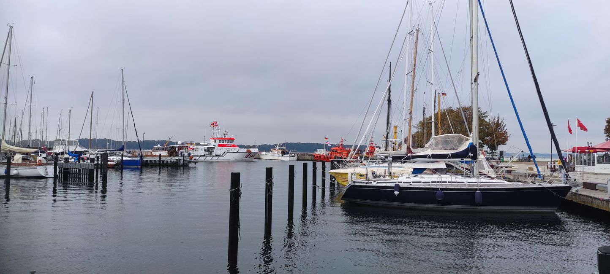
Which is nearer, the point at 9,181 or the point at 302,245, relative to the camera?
the point at 302,245

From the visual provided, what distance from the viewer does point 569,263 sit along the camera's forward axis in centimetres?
1059

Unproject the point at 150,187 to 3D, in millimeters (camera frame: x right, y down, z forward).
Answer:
(-12497, 4109, 29219)

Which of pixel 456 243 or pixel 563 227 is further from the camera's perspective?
pixel 563 227

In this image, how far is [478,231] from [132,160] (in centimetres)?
5157

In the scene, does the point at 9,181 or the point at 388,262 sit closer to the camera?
the point at 388,262

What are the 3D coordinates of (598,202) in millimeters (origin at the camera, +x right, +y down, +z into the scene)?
(12689, 2841, 15656)

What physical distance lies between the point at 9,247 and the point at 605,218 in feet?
76.5

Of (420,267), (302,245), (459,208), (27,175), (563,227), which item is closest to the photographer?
(420,267)

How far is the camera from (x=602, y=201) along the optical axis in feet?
50.2

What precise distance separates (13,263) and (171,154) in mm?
60783

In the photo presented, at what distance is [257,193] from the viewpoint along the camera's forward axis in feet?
86.4

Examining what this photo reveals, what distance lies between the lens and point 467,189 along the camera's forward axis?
1742 centimetres

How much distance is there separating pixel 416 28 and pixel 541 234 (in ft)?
61.2

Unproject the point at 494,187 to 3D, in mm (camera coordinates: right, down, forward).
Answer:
(8861, 2386, 16969)

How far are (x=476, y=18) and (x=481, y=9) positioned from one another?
2880 millimetres

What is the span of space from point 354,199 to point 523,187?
8217 mm

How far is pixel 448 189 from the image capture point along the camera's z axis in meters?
17.8

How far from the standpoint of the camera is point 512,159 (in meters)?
17.4

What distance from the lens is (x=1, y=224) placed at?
565 inches

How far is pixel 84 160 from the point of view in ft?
158

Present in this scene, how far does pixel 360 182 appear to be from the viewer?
19.7 meters

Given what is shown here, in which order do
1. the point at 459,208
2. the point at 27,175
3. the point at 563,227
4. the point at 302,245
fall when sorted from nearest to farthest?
the point at 302,245
the point at 563,227
the point at 459,208
the point at 27,175
